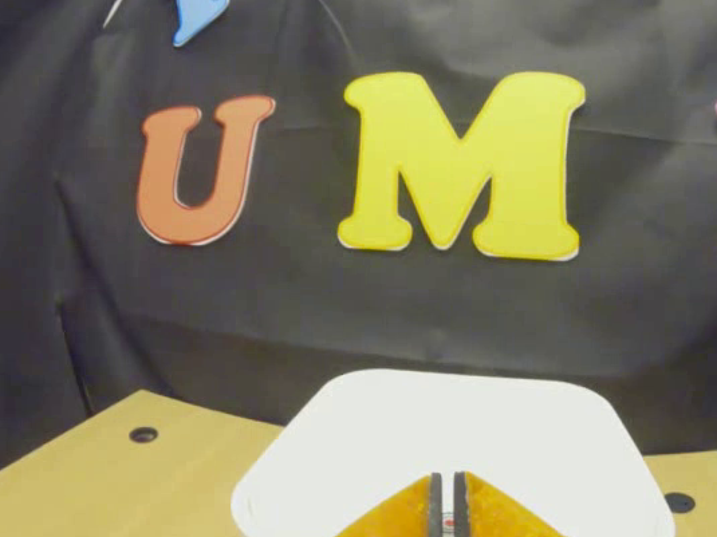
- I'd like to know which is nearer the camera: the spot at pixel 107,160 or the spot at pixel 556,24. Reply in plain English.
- It's the spot at pixel 556,24.
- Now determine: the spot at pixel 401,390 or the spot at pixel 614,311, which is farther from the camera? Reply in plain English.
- I'd go with the spot at pixel 614,311.
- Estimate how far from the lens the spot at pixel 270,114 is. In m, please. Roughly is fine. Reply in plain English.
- The spot at pixel 270,114 sits about 0.68 meters away.
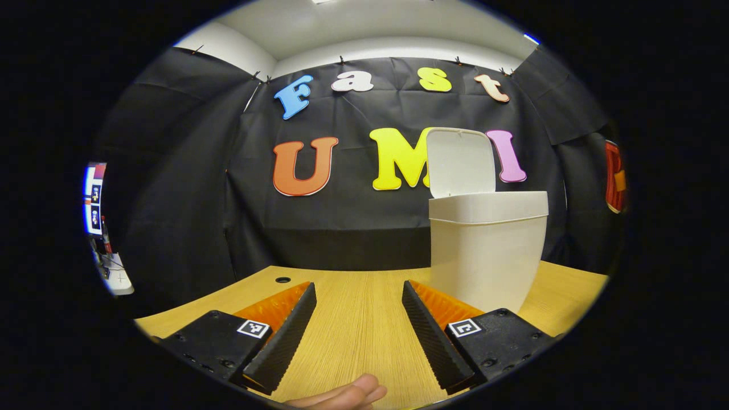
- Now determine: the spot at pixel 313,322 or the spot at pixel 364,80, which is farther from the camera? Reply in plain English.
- I'd go with the spot at pixel 364,80.
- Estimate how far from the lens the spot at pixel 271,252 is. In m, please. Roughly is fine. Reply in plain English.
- The spot at pixel 271,252 sits about 0.69 meters away.
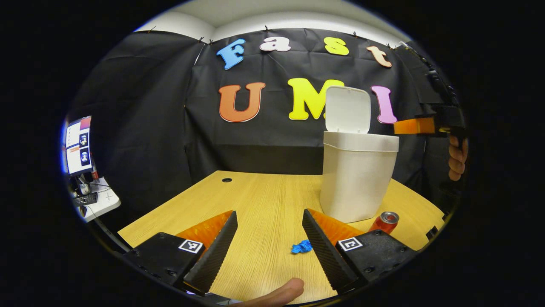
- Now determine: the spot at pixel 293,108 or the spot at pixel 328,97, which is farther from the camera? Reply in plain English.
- I'd go with the spot at pixel 293,108.
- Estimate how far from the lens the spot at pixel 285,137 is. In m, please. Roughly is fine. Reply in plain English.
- The spot at pixel 285,137 sits about 0.72 meters away.
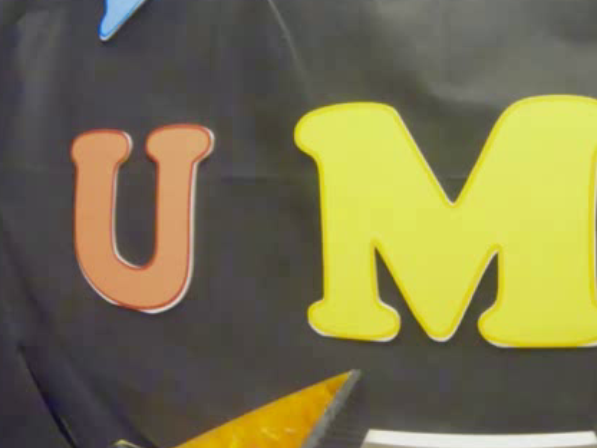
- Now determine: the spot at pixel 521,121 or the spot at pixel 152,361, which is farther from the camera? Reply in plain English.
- I'd go with the spot at pixel 152,361.
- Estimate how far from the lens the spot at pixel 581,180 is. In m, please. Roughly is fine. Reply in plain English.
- The spot at pixel 581,180 sits about 0.38 meters away.
